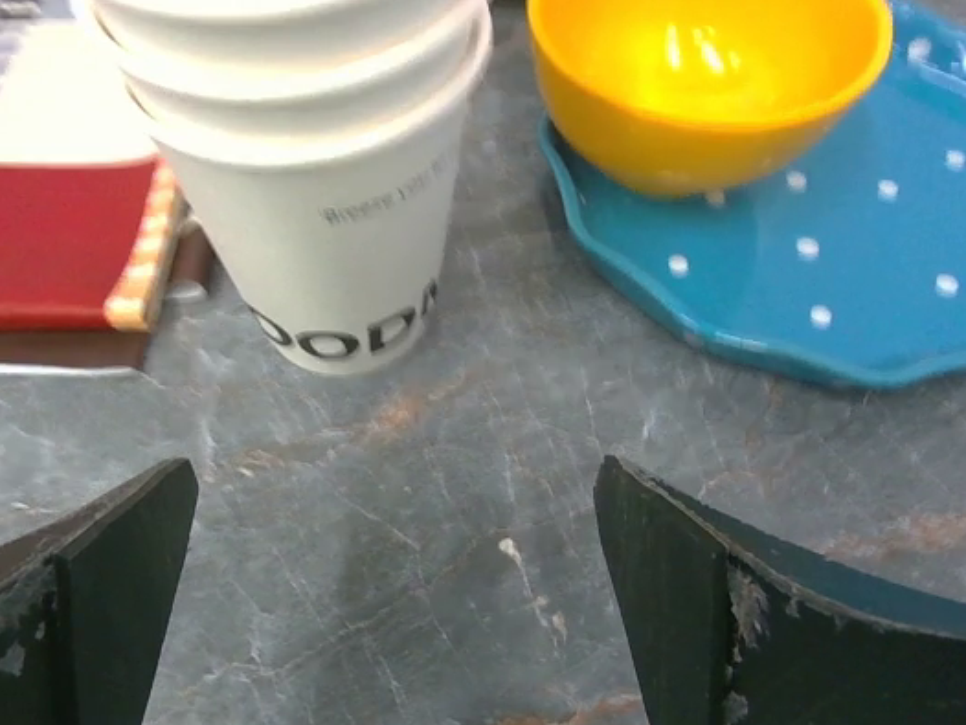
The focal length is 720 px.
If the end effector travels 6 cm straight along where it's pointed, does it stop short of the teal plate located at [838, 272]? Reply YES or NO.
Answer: YES
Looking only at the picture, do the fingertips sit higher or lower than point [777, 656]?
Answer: The fingertips are higher in the picture.
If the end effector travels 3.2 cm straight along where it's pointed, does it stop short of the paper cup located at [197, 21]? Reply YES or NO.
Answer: YES
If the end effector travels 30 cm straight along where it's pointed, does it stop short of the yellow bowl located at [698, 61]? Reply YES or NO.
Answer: NO
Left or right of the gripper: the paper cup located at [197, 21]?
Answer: That's left.
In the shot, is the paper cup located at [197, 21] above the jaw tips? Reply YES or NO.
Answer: YES.
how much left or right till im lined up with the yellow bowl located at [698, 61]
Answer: About 11 cm to the right.
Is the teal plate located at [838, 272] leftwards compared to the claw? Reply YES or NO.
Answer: NO
